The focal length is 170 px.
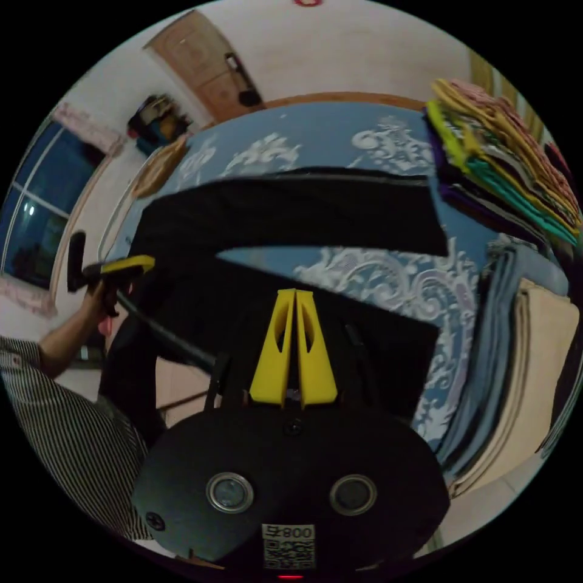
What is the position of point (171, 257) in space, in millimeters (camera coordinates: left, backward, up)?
(281, -339, 94)

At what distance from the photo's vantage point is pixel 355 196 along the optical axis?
0.24 m

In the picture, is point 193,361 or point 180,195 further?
point 180,195

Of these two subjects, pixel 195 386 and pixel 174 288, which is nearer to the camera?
pixel 174 288

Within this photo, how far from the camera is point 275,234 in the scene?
27.6 centimetres

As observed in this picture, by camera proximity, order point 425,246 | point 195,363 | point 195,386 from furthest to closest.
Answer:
point 195,386, point 195,363, point 425,246

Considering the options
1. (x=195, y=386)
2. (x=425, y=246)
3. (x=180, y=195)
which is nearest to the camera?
(x=425, y=246)

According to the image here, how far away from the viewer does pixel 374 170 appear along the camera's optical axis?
243mm

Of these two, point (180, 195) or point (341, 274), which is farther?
point (180, 195)

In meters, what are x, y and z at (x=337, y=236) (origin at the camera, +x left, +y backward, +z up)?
(-0.072, -0.242, 0.091)

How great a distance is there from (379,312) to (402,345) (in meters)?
0.05

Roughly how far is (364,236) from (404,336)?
151 millimetres

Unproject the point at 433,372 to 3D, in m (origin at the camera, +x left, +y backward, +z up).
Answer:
(-0.191, -0.164, -0.100)

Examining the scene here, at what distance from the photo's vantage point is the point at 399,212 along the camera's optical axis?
0.714ft

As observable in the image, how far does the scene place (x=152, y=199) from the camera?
510 mm

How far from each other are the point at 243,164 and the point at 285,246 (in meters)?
0.30

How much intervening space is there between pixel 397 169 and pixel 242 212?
0.32 m

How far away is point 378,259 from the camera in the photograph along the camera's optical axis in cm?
21.8

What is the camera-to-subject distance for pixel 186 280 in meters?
0.31

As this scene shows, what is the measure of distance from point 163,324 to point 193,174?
1.614 feet

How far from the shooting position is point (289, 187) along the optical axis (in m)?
0.29

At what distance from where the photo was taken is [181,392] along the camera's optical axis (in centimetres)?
84.8

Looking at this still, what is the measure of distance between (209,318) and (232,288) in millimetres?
66
